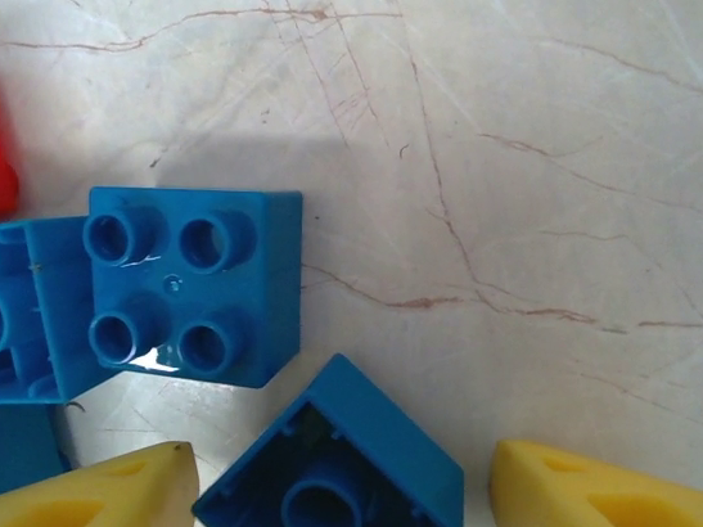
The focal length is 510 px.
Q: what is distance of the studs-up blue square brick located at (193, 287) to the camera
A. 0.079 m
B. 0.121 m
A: A. 0.079 m
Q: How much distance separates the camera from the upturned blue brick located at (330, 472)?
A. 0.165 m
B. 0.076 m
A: B. 0.076 m
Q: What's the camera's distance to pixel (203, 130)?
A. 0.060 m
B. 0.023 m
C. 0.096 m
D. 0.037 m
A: C. 0.096 m
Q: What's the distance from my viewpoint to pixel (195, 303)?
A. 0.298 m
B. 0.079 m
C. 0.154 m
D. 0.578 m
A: B. 0.079 m
